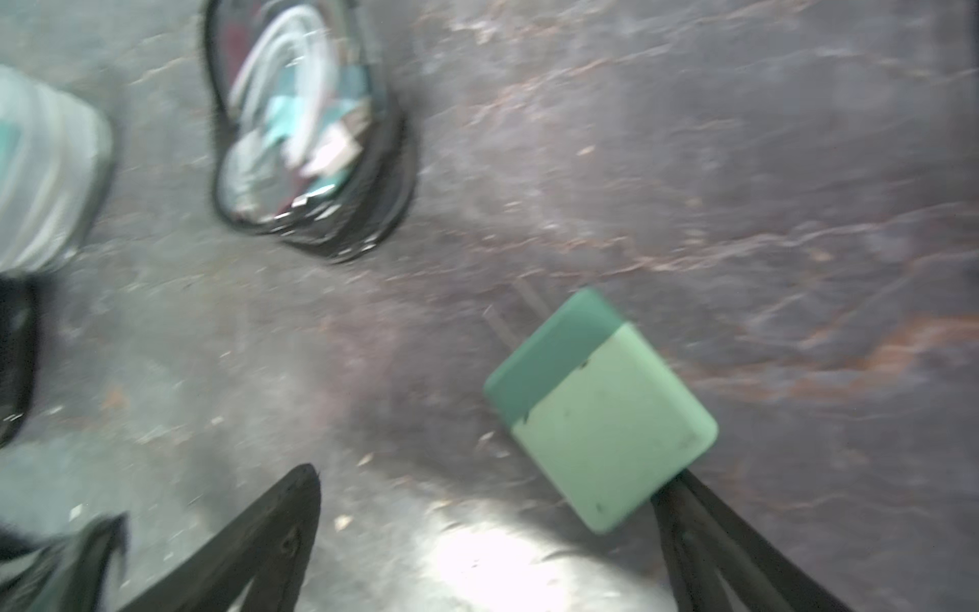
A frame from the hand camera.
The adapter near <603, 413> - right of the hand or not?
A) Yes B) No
A)
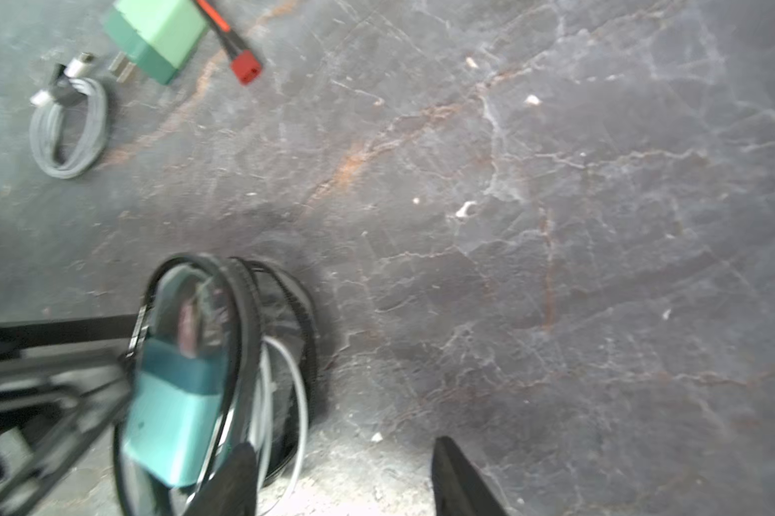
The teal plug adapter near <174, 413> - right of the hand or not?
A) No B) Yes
A)
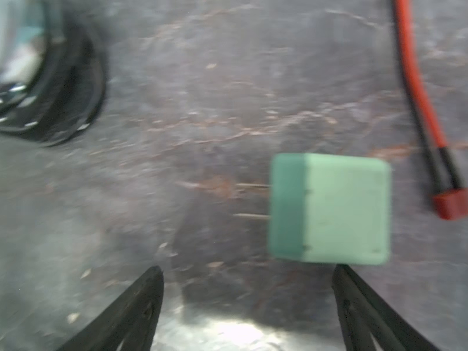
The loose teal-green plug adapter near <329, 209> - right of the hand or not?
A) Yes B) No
A)
